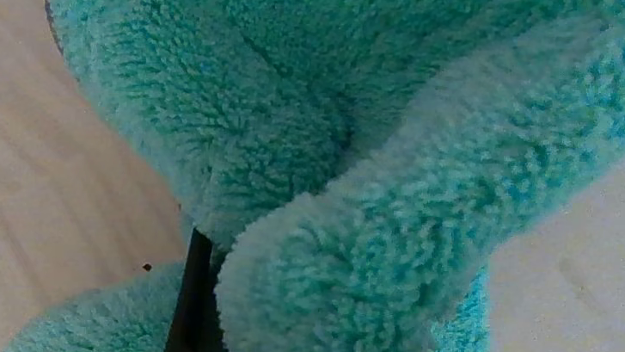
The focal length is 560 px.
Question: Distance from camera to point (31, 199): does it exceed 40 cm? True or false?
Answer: false

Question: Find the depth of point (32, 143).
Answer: 19.5 cm

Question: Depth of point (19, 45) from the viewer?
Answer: 21.1 cm

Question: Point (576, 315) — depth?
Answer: 20.7 cm

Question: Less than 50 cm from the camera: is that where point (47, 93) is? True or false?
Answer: true

